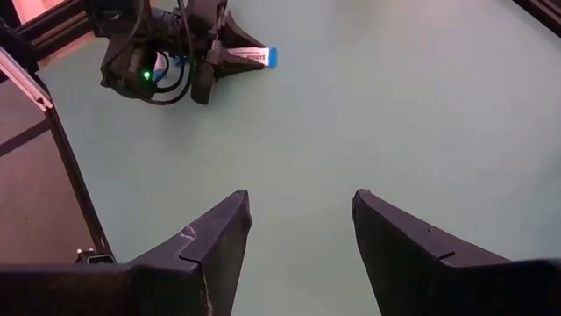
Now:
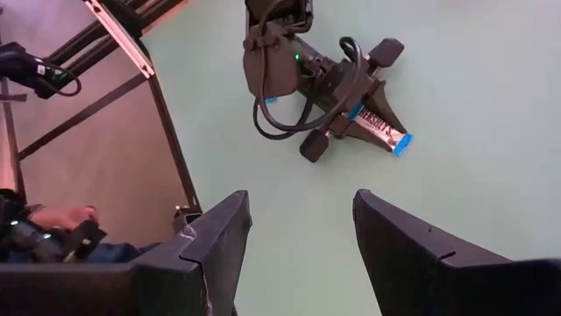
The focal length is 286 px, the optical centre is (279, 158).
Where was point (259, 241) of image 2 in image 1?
hidden
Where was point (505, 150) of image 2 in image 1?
[399, 152]
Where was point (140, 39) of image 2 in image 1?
[36, 73]
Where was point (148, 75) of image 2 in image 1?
[45, 109]
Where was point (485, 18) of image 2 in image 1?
[367, 47]
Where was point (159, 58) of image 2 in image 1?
[60, 90]
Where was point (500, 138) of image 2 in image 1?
[393, 142]
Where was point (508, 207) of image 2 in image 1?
[410, 201]
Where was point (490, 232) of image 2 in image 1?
hidden
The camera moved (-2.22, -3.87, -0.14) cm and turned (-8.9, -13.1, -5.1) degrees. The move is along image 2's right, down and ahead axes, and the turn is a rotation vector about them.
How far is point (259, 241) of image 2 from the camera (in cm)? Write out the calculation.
In image 1: hidden, so can't triangulate
Depth by eye ~ 43.6 cm
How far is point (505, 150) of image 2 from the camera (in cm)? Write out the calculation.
In image 1: (399, 152)
Lens distortion: small
With the camera's turn undone = (399, 152) rotated by (8.9, 13.1, 5.1) degrees = (490, 119)
Disparity in y = 119 - 150 = -31 px
Pixels from centre = 119 - 158 = -39 px
Depth = (focal length * move down - pixels from centre * move ahead) / disparity = (286 * (-3.87) - (-39) * (-0.14)) / (-31) = (-1106.82 - 5.46) / (-31) = -1112.28 / (-31) = 35.9 cm
